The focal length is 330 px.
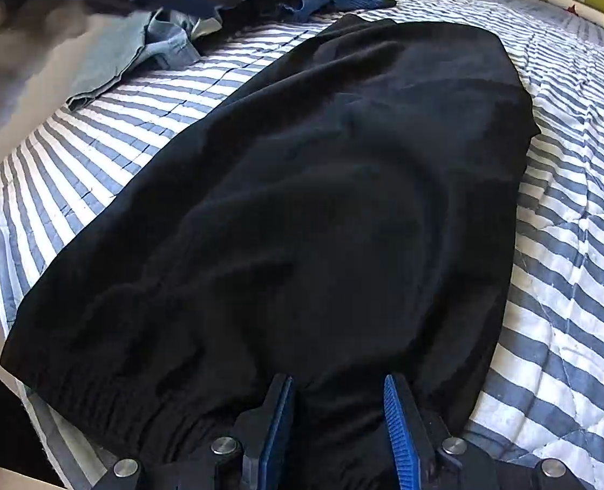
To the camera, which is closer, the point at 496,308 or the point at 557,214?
the point at 496,308

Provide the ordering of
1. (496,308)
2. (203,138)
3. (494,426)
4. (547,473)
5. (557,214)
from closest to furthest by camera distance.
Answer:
(547,473) < (494,426) < (496,308) < (557,214) < (203,138)

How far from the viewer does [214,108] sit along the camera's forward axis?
25.5cm

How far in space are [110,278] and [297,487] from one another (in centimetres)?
13.3

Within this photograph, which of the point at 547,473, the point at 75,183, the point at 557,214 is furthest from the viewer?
the point at 75,183

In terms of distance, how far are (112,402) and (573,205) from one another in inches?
10.11

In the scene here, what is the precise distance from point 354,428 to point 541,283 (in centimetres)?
10.5

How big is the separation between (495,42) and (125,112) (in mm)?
400

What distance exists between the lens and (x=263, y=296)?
0.437 feet

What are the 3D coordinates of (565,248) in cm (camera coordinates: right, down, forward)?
(13.2, -0.4, 13.0)

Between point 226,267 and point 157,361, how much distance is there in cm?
5.0

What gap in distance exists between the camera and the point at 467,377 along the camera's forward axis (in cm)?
10.1

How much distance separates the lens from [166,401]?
11.2 centimetres

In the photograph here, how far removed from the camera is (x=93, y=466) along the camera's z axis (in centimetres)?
10.3

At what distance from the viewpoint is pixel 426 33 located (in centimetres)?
28.4

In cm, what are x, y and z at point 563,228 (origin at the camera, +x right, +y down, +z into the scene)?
(13.8, -1.5, 13.8)

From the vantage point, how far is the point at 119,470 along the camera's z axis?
5.9 centimetres

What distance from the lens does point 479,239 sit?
0.13 m

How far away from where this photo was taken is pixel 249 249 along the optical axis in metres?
0.15

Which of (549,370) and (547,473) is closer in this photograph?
(547,473)

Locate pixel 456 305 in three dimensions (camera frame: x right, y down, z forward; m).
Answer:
(0.058, 0.022, 0.115)

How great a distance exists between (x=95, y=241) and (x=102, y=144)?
0.586 feet

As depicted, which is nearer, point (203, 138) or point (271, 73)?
point (203, 138)
